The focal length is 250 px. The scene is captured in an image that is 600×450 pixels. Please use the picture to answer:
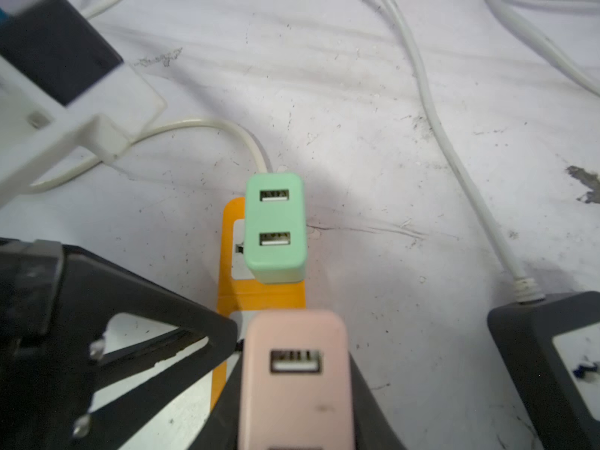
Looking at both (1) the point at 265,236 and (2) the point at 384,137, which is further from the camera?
(2) the point at 384,137

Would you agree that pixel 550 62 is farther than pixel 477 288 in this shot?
Yes

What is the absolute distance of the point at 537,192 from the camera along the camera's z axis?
0.626 ft

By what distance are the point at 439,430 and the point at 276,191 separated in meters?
0.153

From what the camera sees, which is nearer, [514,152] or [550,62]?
[514,152]

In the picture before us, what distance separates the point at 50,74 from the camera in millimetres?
79

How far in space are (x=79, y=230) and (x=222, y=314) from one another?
0.456ft

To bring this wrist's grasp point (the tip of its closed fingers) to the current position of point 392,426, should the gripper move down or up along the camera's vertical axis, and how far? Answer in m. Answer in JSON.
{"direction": "down", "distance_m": 0.058}

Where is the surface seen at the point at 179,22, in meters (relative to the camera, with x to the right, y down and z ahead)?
(-0.127, -0.200, 0.256)

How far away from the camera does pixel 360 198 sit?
0.190 metres

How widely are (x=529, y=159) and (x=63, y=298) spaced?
0.283m

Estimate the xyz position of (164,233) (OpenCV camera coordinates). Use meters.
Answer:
(-0.100, 0.006, 0.183)

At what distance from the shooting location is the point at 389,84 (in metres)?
0.225

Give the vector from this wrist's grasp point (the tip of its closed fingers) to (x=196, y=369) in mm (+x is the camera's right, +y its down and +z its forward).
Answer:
(-42, 12, 17)

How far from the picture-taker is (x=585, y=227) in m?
0.182

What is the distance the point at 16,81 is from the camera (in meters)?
0.074

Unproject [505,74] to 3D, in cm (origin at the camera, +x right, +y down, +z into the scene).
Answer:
(18.1, -12.5, 22.6)

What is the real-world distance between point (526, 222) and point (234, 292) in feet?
0.666

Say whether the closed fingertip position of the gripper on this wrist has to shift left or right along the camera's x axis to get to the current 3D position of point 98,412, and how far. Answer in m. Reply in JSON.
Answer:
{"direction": "left", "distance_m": 0.065}

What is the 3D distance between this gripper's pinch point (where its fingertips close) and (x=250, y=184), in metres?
0.068

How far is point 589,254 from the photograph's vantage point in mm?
176

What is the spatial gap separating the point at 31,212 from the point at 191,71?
171 millimetres

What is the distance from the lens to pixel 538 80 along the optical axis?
0.223m

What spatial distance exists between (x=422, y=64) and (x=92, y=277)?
0.911 feet

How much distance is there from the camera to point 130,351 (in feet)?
0.408

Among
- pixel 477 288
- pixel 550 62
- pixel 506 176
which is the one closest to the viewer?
pixel 477 288

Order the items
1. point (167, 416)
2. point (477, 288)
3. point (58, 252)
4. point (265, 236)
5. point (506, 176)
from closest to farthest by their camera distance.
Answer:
point (58, 252), point (265, 236), point (167, 416), point (477, 288), point (506, 176)
